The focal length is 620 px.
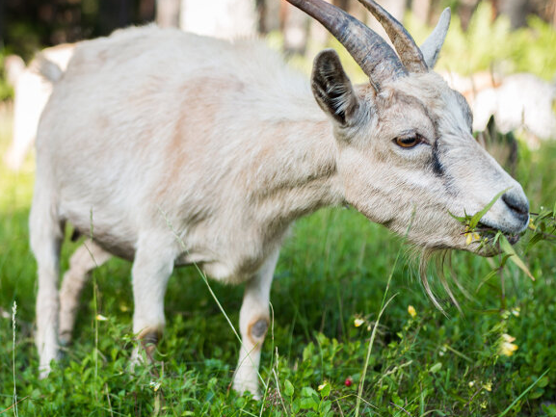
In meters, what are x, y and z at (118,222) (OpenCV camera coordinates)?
(-0.87, 0.08, 3.34)

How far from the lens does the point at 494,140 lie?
3900 millimetres

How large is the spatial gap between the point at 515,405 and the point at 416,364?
17.9 inches

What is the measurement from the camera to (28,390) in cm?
276

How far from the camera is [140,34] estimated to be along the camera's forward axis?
3905 mm

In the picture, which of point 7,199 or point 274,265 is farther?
point 7,199

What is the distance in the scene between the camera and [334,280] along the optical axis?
400cm

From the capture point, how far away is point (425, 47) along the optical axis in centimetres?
302

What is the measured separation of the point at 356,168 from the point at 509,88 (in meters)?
6.44

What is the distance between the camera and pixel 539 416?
2.74 m

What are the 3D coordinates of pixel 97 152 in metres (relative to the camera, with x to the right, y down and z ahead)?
(-1.02, -0.32, 3.48)

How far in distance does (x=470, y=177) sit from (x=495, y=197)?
22 cm

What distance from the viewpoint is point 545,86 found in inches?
302

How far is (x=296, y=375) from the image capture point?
2.76 metres

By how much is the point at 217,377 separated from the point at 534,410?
1.53 m

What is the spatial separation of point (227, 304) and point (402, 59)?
2.00 meters

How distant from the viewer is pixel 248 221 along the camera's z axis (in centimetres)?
307

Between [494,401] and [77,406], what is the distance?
1.85 m

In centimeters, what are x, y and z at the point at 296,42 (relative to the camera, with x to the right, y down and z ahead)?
(44, -402, 1510)

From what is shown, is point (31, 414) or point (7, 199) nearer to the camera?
point (31, 414)

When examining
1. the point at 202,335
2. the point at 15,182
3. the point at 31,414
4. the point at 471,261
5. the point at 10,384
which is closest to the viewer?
the point at 31,414

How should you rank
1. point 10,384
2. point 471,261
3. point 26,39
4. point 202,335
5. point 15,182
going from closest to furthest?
1. point 10,384
2. point 202,335
3. point 471,261
4. point 15,182
5. point 26,39

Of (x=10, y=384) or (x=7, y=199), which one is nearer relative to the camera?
(x=10, y=384)
